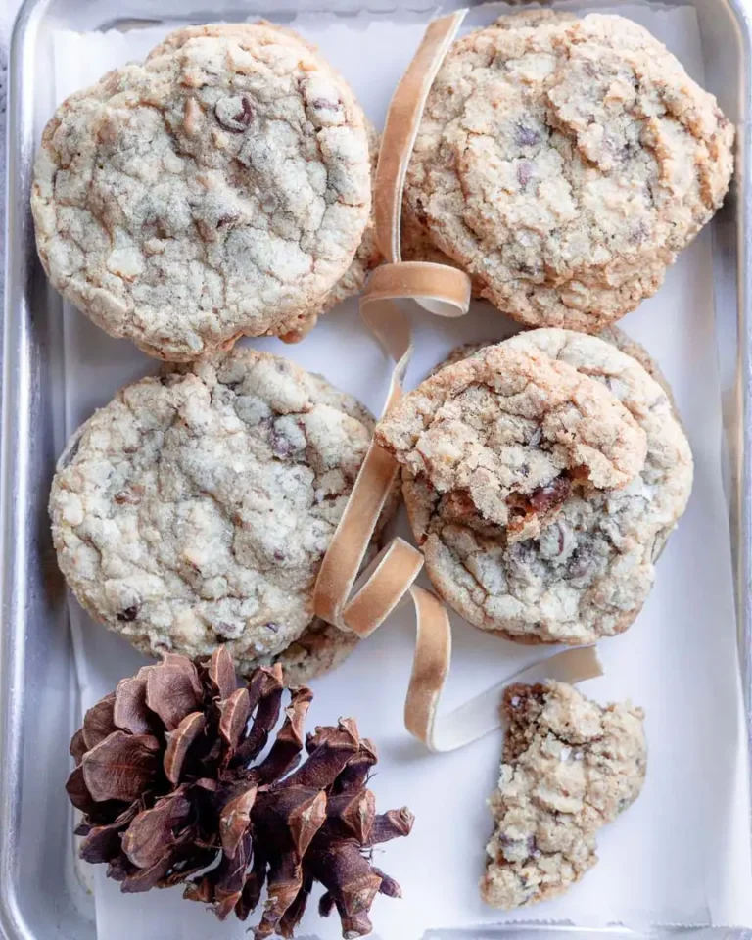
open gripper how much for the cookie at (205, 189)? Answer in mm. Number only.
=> 99
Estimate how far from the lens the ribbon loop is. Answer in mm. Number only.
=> 442
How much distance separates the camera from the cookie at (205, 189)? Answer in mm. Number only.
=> 422
